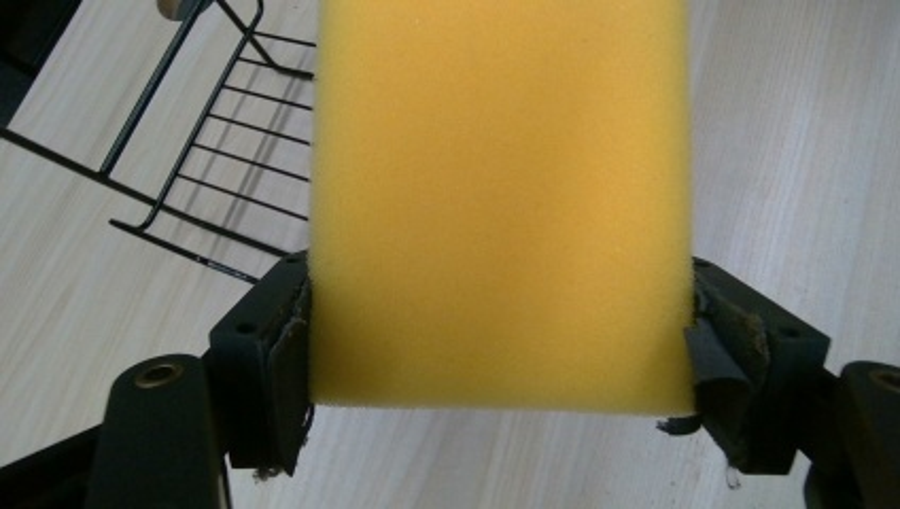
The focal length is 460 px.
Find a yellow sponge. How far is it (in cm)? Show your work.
Location: (502, 213)
Edge pixels: (313, 206), (688, 206)
Apparent size = 688 - 313 = 375 px
Real size ≈ 6.8 cm
Distance from the camera = focal length × real size / apparent size = 460 × 6.8 / 375 = 8.3 cm
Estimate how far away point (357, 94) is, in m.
0.08
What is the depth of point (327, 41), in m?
0.09
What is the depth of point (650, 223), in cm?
8.0
